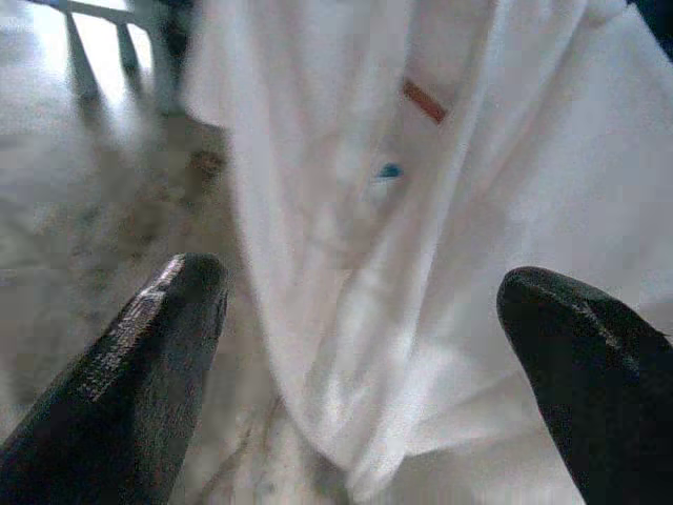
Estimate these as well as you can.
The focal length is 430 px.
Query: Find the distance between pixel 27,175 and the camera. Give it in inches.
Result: 41.0 inches
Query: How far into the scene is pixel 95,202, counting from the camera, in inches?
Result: 40.0 inches
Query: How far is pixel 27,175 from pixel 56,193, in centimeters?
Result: 10.0 centimeters
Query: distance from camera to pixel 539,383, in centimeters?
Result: 8.7 centimeters
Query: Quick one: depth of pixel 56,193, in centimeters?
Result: 101.8 centimeters
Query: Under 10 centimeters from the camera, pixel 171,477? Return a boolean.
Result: True
